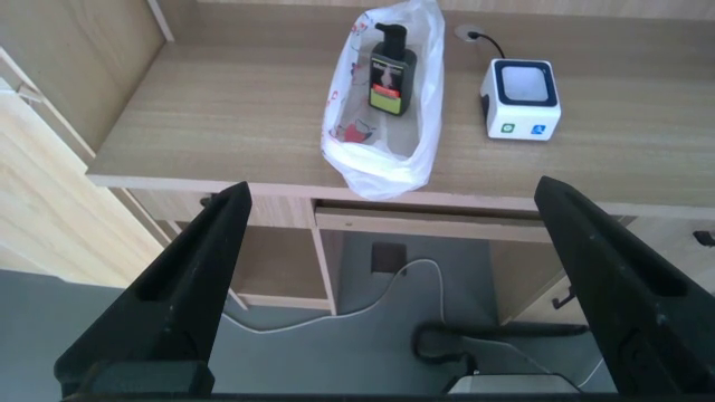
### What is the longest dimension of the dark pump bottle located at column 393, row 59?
Approximately 130 mm

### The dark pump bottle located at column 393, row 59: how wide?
Approximately 61 mm

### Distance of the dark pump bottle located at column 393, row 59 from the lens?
Approximately 518 mm

